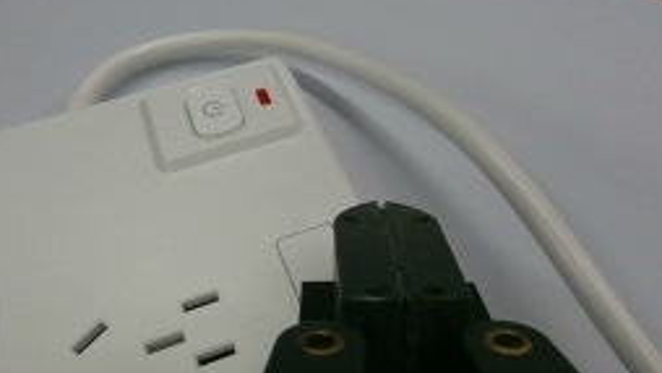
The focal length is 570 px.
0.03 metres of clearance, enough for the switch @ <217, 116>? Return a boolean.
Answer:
true
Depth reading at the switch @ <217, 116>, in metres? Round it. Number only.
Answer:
0.15
